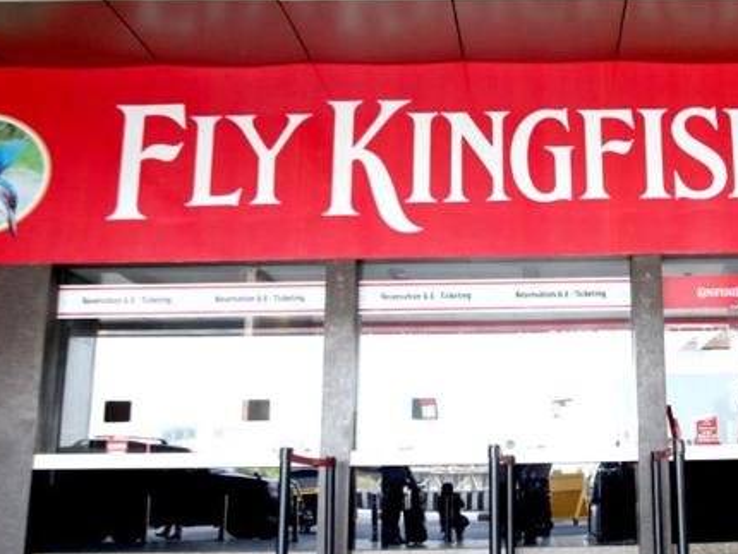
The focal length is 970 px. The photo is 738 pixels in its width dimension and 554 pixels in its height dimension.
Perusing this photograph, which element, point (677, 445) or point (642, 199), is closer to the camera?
point (677, 445)

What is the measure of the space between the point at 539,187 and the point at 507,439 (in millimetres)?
1696

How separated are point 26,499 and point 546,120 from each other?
4237 mm

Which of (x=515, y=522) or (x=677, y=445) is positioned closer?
(x=677, y=445)

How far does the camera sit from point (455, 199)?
21.3ft

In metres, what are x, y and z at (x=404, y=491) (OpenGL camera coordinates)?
(0.23, -1.38, -6.22)

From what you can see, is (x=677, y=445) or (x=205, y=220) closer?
(x=677, y=445)

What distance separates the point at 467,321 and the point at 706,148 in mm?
2007

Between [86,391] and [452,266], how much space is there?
2.60 metres

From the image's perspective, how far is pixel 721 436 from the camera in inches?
243

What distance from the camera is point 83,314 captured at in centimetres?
670

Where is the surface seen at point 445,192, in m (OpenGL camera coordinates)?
(0.52, 0.57, -6.51)

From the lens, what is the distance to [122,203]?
669 cm

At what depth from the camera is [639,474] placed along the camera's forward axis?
6042 mm

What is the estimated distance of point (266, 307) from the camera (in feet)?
21.6

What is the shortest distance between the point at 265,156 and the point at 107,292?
1.43 metres

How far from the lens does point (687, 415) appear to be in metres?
6.20

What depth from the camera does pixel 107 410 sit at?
654 cm

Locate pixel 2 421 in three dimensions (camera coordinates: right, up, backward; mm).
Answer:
(-2382, -938, -6424)

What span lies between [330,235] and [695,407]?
2661 mm

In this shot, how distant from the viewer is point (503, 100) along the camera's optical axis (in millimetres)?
6655
